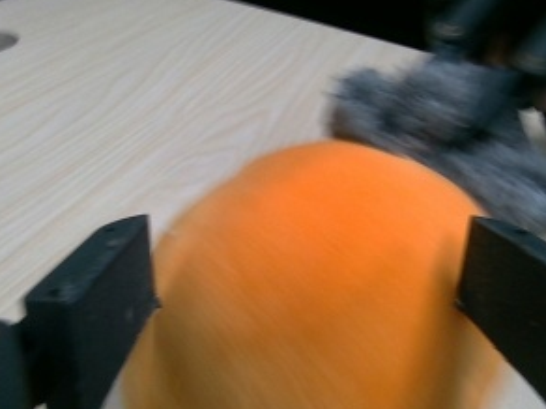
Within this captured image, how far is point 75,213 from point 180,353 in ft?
0.57

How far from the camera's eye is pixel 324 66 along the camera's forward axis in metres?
0.41

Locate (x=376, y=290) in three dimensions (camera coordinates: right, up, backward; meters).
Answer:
(0.027, -0.022, -0.105)

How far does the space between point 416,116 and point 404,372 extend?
0.09 meters

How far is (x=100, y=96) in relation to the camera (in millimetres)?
333

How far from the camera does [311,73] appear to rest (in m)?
0.40

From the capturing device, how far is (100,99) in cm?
32.9

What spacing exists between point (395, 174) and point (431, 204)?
14 millimetres

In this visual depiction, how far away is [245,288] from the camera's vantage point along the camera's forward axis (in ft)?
0.37

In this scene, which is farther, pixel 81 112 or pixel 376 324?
pixel 81 112

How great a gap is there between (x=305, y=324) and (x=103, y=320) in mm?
56

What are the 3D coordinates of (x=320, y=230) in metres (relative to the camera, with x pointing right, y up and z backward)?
(0.013, -0.007, -0.107)

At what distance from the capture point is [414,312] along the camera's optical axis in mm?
96

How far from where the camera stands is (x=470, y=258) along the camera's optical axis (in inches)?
3.74

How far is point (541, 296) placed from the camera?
0.242 ft

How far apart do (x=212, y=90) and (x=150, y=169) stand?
0.12 m

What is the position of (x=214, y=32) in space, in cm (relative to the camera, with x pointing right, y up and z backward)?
(-6.4, 18.7, -44.4)

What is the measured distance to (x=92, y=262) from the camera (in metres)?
0.07

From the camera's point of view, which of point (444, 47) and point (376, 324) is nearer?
point (376, 324)

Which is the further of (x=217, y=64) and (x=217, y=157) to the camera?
(x=217, y=64)

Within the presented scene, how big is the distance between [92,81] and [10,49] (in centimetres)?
10.3

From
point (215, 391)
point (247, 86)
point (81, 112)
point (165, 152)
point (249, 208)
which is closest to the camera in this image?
point (215, 391)

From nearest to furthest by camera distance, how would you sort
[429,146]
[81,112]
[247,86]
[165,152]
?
[429,146] → [165,152] → [81,112] → [247,86]
